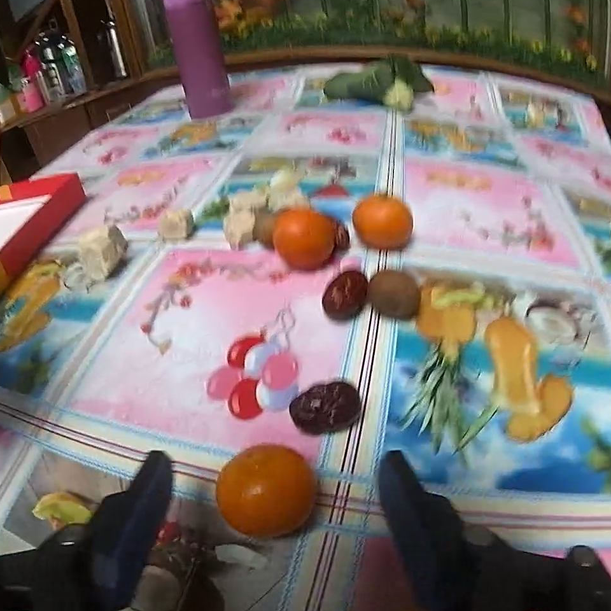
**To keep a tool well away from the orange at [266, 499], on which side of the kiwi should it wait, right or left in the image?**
Right.

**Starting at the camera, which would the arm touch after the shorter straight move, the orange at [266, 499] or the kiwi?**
The orange.

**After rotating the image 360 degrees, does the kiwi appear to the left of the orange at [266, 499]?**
No.

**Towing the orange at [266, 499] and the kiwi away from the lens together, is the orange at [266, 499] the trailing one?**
Yes.

